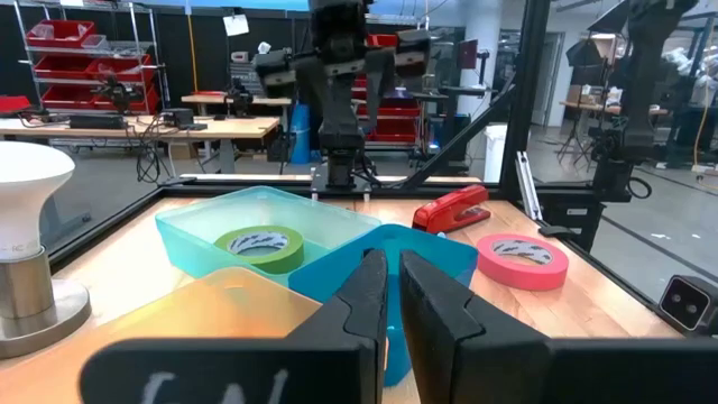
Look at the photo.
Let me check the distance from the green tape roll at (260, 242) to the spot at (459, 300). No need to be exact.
19 inches.

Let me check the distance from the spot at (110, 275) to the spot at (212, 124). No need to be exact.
79 inches.

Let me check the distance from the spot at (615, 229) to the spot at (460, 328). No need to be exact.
129 inches.

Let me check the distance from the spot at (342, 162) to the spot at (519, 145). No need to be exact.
14 inches.

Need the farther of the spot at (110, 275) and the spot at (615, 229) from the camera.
The spot at (615, 229).

